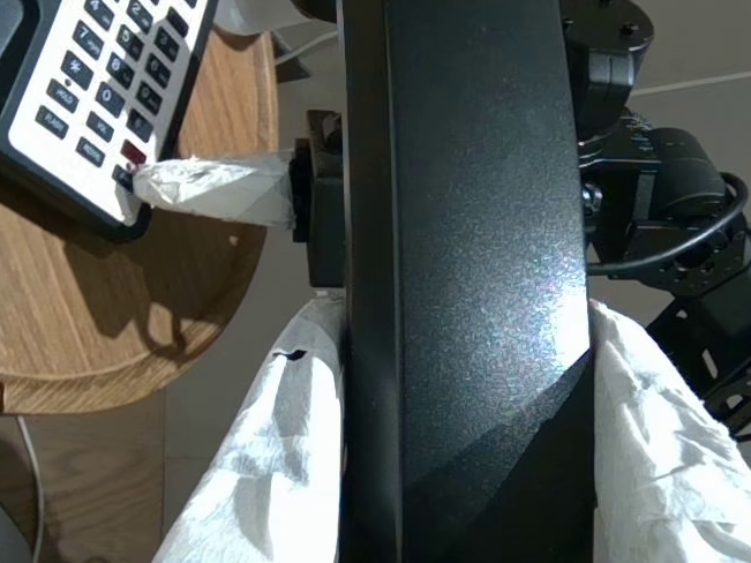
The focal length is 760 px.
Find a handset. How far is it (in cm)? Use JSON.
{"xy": [460, 166], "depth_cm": 9.7}
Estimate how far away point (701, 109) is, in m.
0.952
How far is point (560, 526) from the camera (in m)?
0.096
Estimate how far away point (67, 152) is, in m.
0.319
